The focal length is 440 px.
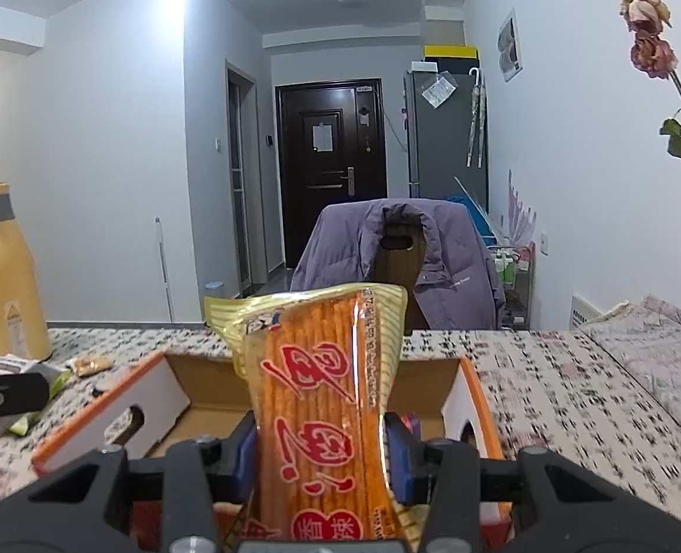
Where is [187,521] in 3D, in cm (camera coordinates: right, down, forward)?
(-2.5, 3.9, 5.9)

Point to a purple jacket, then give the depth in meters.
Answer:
(462, 253), 1.204 meters

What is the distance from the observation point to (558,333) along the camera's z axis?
0.66 meters

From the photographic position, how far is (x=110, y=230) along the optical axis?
2.82 metres

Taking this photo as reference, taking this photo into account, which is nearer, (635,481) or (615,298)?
(635,481)

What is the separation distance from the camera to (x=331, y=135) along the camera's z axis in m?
4.71

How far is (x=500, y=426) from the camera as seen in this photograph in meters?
0.41

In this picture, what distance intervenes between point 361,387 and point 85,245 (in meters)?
3.33

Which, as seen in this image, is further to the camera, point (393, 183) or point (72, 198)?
point (393, 183)

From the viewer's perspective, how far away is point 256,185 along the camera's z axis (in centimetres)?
413.1

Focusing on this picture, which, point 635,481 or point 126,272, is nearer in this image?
point 635,481

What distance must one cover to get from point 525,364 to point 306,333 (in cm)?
49.0

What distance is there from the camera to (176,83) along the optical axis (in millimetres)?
2583

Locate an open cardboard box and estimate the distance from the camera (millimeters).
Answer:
(472, 399), 345 millimeters

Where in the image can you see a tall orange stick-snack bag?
[321, 399]

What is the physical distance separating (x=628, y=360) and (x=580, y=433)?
8.35 inches

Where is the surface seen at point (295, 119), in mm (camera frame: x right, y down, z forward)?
(-494, -1787, 4709)

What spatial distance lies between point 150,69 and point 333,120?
2.45 metres

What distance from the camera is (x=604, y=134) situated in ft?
3.76

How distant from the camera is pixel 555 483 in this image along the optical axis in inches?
2.91
